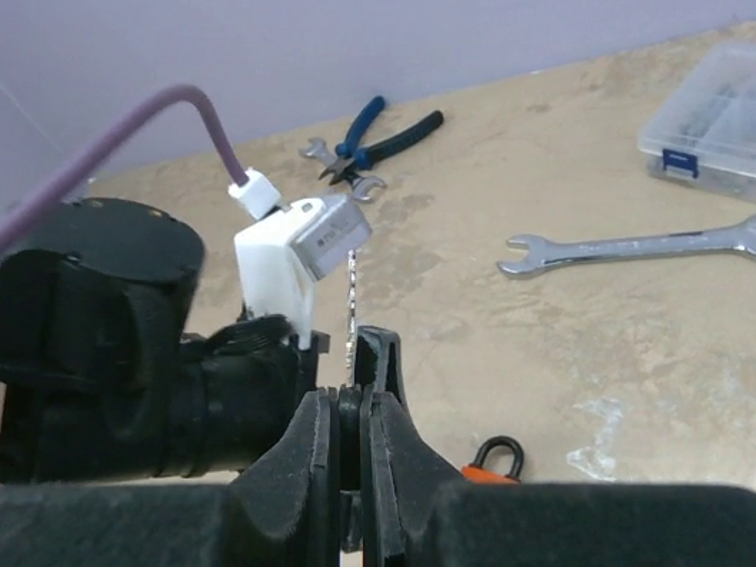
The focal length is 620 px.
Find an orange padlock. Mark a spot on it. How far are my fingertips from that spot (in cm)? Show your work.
Where the fingertips would meet: pixel (353, 391), depth: about 14.8 cm
Orange padlock: pixel (495, 443), depth: about 42.4 cm
Forward = object depth - fingertip depth = 42.4 - 14.8 = 27.6 cm
Right of the fingertips: about 9.3 cm
Down from the fingertips: about 8.5 cm
Distance = sqrt(forward^2 + right^2 + down^2) = sqrt(27.6^2 + 9.3^2 + 8.5^2) = 30.3 cm
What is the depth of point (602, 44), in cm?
65.6
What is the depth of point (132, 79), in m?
0.835
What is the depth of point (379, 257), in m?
0.600
